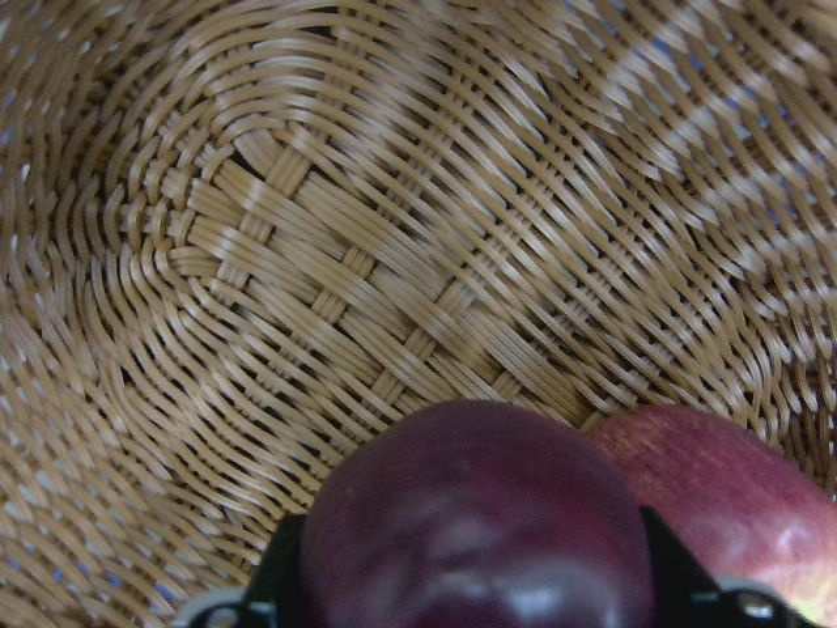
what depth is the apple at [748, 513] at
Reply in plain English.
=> The range from the camera to the apple at [748, 513] is 15.0 cm.
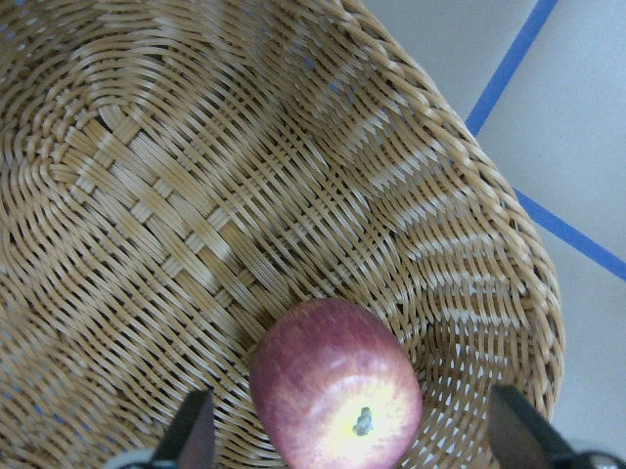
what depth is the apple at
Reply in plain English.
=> The range from the camera to the apple is 18.8 cm.
